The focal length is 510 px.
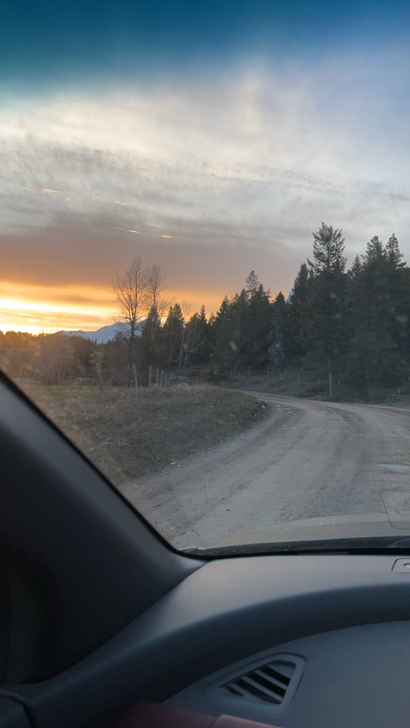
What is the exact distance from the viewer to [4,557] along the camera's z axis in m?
1.79

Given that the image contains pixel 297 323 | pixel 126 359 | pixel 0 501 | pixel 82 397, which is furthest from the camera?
pixel 297 323

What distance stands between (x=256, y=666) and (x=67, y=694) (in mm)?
698

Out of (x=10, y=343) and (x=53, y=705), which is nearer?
(x=53, y=705)

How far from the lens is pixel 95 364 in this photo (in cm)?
315

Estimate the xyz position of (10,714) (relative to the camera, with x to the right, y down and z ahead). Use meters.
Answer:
(-0.64, 1.15, 1.68)

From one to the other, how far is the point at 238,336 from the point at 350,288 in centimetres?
2655

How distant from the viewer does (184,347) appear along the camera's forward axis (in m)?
5.89

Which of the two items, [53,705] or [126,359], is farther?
[126,359]

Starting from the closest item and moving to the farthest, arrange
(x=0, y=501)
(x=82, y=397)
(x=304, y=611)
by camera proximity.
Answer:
(x=0, y=501), (x=304, y=611), (x=82, y=397)

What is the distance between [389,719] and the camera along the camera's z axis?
163 cm

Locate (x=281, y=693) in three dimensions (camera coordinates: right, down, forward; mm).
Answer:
(270, 1164, 1808)

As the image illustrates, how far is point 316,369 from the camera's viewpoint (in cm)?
4138

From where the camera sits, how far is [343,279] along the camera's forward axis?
1544 inches

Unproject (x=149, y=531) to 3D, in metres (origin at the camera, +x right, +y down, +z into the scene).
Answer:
(-0.25, 0.77, 2.33)

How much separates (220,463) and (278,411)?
1022 cm

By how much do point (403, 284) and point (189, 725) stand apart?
40.6 m

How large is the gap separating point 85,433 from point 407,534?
181 cm

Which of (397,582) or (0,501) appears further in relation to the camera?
(397,582)

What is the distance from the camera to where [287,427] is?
433 inches

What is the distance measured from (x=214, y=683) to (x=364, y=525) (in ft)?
3.50

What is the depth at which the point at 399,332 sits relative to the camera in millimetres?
39469

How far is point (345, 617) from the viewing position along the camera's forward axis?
2.01m
